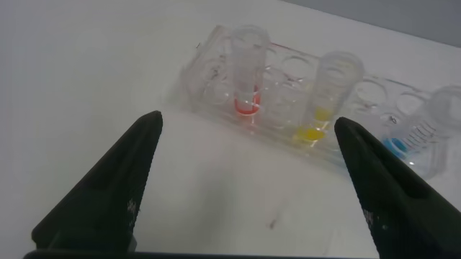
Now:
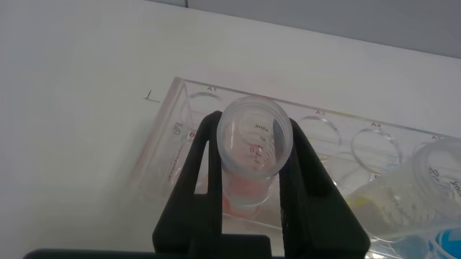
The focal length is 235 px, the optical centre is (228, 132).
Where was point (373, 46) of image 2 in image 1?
[374, 30]
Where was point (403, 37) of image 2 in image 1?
[400, 24]
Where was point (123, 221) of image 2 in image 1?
[170, 116]
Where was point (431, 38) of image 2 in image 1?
[423, 26]
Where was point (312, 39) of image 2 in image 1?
[324, 20]
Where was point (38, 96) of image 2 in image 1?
[126, 41]
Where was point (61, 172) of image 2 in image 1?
[137, 85]
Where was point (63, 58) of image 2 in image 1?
[142, 18]
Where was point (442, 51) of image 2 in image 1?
[433, 39]
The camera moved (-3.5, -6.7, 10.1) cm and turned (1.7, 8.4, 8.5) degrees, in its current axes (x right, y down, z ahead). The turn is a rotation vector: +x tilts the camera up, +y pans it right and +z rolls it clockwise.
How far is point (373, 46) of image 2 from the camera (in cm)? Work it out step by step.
In image 1: (374, 30)
Lens distortion: small
With the camera's turn undone = (374, 30) rotated by (-1.7, -8.4, -8.5) degrees = (314, 29)
Parallax in x = 314 - 373 = -59 px
Pixels from centre = 314 - 228 = 86 px
Depth = (focal length × move right - pixels from centre × move ahead) / parallax = (235 × (-3.5) - 86 × 10.1) / (-59) = (-822.5 - 868.6) / (-59) = -1691.1 / (-59) = 28.7 cm
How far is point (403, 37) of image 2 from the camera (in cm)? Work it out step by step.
In image 1: (400, 24)
Lens distortion: small
With the camera's turn undone = (400, 24) rotated by (-1.7, -8.4, -8.5) degrees = (335, 21)
Parallax in x = 335 - 403 = -68 px
Pixels from centre = 335 - 228 = 107 px
Depth = (focal length × move right - pixels from centre × move ahead) / parallax = (235 × (-3.5) - 107 × 10.1) / (-68) = (-822.5 - 1080.7) / (-68) = -1903.2 / (-68) = 28.0 cm
